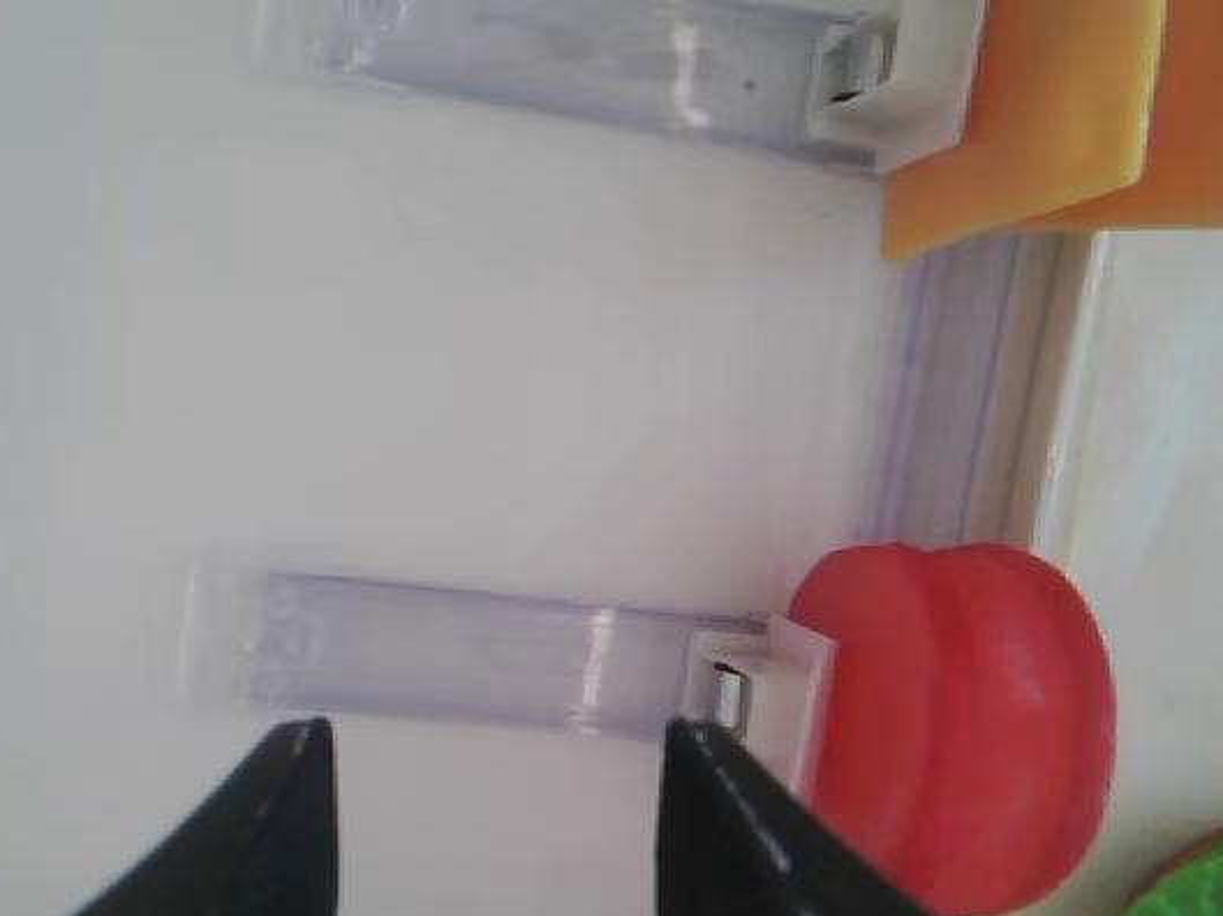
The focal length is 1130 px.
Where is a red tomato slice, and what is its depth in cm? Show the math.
Location: (868, 595)
Edges: (857, 548), (894, 863)
Size in the image = √((894 - 857)² + (863 - 548)²) = 317 px
Actual size ≈ 6.6 cm
Distance = focal length · actual size / size in the image = 1130 · 6.6 / 317 = 23.5 cm
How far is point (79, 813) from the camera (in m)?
0.274
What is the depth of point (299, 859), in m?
0.098
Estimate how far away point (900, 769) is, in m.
0.222
